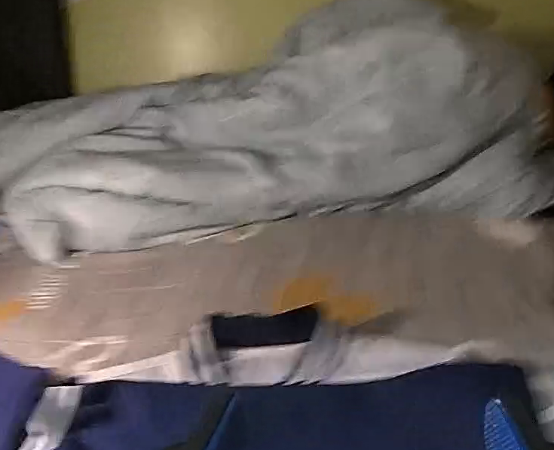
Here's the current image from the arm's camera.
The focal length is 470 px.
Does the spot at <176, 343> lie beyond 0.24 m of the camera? Yes
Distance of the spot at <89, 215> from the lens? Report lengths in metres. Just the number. 0.803
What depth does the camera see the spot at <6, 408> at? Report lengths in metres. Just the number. 0.435
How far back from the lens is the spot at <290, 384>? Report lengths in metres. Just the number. 0.409
